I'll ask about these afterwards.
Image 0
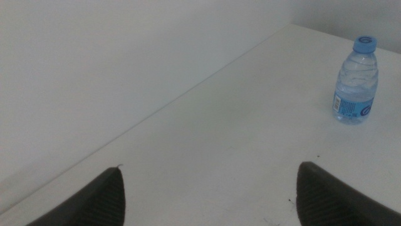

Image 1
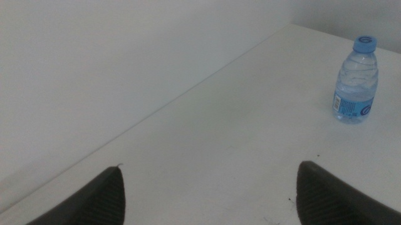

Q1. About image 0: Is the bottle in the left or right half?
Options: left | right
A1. right

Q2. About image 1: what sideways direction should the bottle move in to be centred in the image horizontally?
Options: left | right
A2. left

